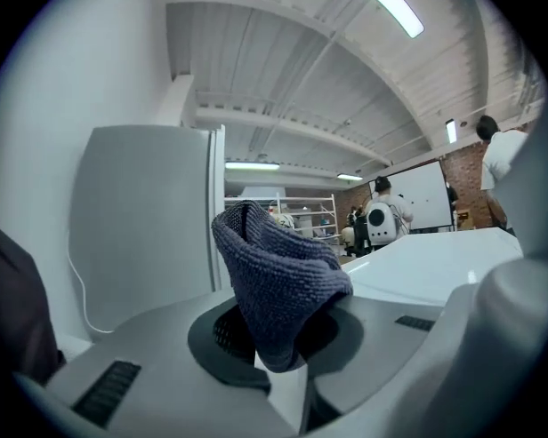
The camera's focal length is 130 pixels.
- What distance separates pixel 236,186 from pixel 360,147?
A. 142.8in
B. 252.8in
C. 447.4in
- A.
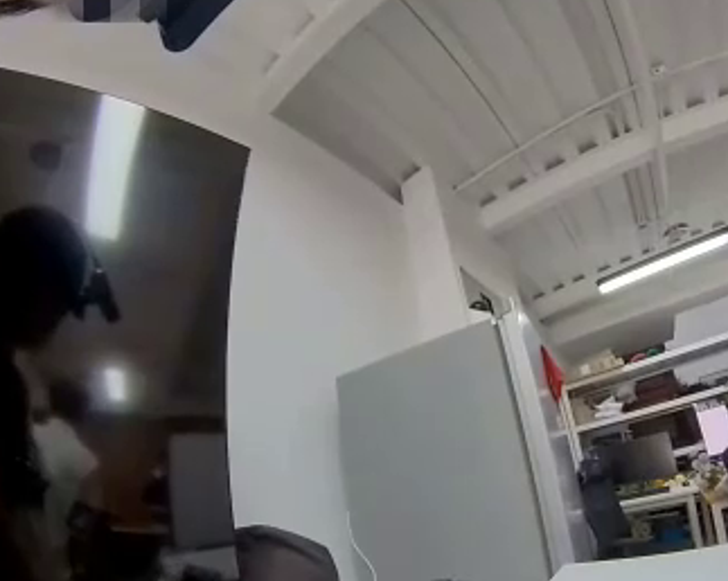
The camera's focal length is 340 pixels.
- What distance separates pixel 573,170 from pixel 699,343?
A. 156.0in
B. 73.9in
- B.
